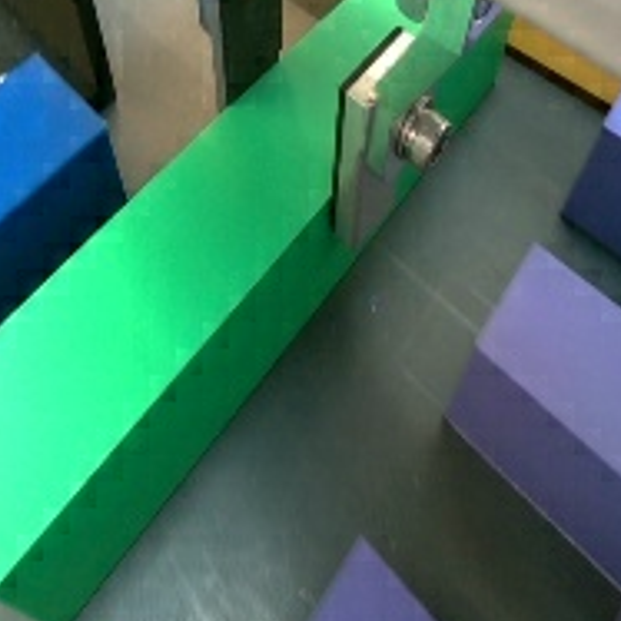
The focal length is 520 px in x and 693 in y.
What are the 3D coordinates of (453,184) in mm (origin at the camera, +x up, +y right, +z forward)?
(33, 49, 182)

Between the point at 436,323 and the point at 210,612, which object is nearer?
the point at 210,612

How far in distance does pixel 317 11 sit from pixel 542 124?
0.322 feet

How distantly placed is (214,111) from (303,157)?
0.200 ft

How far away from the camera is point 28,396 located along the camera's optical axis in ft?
0.38

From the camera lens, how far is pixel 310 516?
135 millimetres

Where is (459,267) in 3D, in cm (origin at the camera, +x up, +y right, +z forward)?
(1.1, 4.7, 16.8)

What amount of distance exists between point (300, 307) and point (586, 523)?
0.271 ft

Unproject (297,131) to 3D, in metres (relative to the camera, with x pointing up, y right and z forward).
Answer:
(0.041, -0.004, 0.155)

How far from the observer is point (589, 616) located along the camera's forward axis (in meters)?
0.13

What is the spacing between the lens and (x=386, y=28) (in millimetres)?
176

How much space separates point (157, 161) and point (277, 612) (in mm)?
120

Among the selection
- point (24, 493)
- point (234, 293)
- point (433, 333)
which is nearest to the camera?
point (24, 493)

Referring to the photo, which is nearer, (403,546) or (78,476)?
(78,476)

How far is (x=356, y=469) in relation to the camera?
141 mm

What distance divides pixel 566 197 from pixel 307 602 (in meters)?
0.13

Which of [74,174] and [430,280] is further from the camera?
[430,280]

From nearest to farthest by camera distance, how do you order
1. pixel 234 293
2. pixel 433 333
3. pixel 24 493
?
pixel 24 493 → pixel 234 293 → pixel 433 333

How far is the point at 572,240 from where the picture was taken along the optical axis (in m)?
0.17

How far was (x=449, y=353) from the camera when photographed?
6.14 inches

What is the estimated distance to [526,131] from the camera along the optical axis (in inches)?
7.65

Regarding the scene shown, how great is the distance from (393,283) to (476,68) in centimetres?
7.0

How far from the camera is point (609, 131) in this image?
0.503 feet
